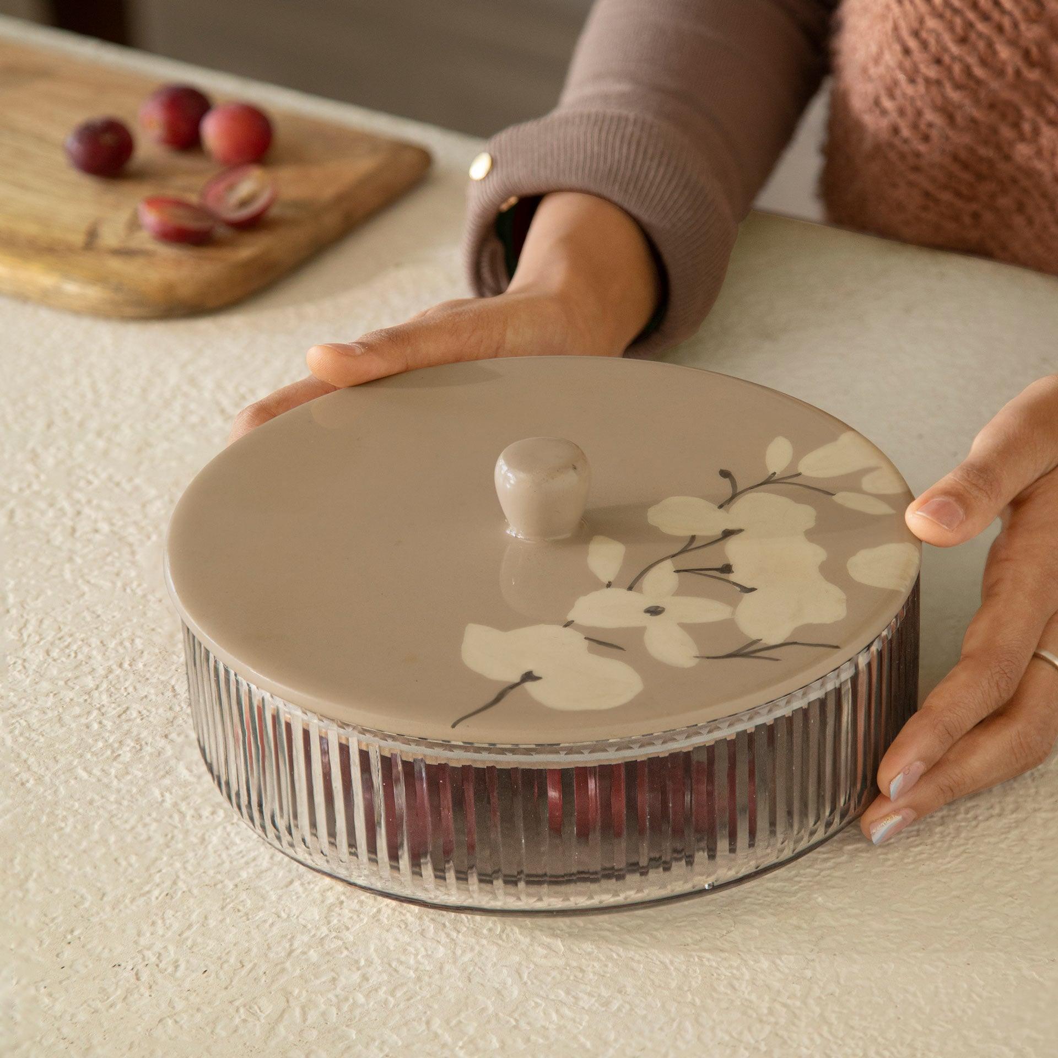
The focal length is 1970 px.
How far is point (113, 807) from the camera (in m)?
0.59
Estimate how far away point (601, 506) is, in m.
0.57
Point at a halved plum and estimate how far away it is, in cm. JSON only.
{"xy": [176, 219], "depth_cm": 85.0}
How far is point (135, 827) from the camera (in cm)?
58.4
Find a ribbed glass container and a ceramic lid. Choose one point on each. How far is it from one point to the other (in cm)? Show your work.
Ribbed glass container: at (560, 789), depth ≈ 51.8 cm
Ceramic lid: at (568, 605), depth ≈ 53.6 cm
Difference in the image plane ≈ 4.8 cm
Depth difference = 53.6 - 51.8 = 1.8 cm
Total distance = √(difference in the image plane² + depth difference²) = √(4.8² + 1.8²) = 5.1 cm
